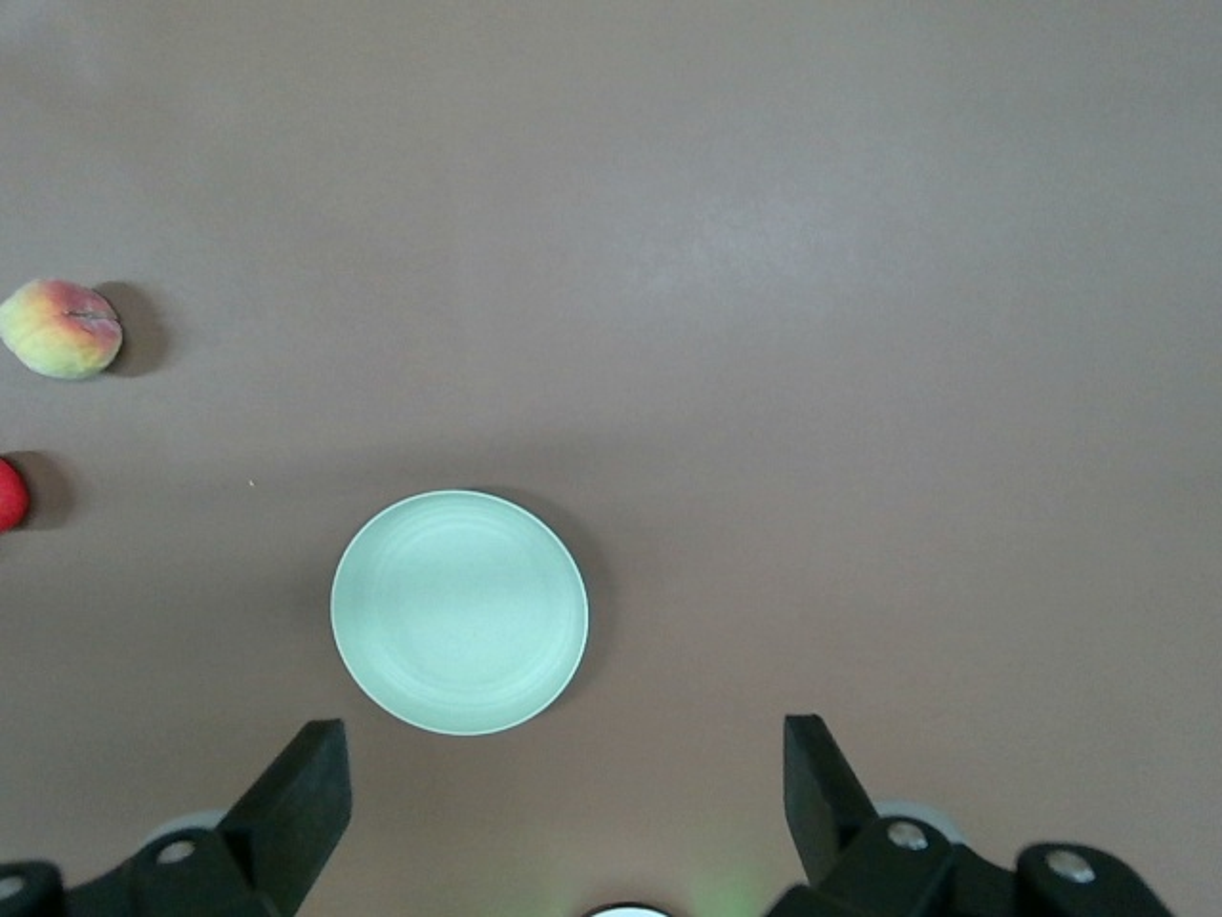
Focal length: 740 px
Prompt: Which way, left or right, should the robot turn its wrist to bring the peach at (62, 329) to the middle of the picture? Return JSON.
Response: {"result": "left"}

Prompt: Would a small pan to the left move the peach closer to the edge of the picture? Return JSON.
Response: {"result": "no"}

